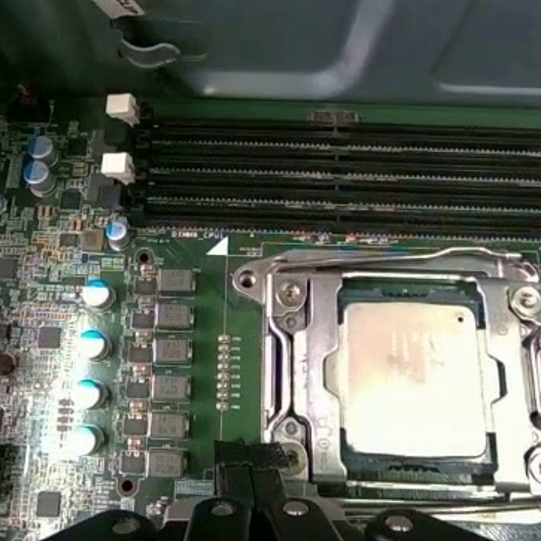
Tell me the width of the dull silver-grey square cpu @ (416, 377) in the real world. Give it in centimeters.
roughly 4.3cm
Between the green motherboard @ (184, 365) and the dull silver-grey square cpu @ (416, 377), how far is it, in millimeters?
roughly 66mm
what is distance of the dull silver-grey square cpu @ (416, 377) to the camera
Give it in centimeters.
roughly 16.4cm
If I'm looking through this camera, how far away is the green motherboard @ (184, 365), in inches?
roughly 6.8in
